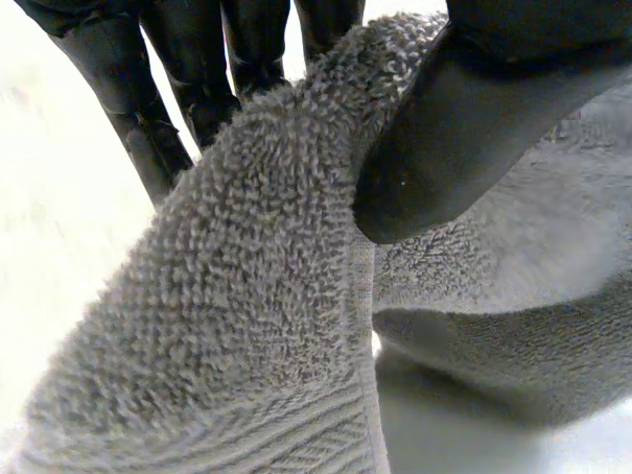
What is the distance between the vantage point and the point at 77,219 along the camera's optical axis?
1.664ft

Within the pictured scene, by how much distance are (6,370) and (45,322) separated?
65 mm

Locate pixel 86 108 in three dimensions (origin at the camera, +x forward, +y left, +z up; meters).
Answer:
(0.512, 0.289, 0.163)

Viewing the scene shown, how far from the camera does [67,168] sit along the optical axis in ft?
1.65

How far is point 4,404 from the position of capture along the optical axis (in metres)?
0.47

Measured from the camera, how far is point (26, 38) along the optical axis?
48.3cm

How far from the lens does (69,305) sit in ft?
1.65

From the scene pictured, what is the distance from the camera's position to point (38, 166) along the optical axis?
487 millimetres

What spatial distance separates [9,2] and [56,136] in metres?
0.16

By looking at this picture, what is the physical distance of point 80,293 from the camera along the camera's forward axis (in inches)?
20.03

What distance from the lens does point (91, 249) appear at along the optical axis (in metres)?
0.52

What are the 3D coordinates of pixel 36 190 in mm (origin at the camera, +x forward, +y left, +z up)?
(486, 336, 56)

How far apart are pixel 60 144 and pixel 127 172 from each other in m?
0.08

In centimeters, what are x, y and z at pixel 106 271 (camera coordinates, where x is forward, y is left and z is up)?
(52.3, 27.0, -4.5)

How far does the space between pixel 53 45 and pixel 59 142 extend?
11.8 centimetres

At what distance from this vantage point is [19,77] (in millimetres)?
479
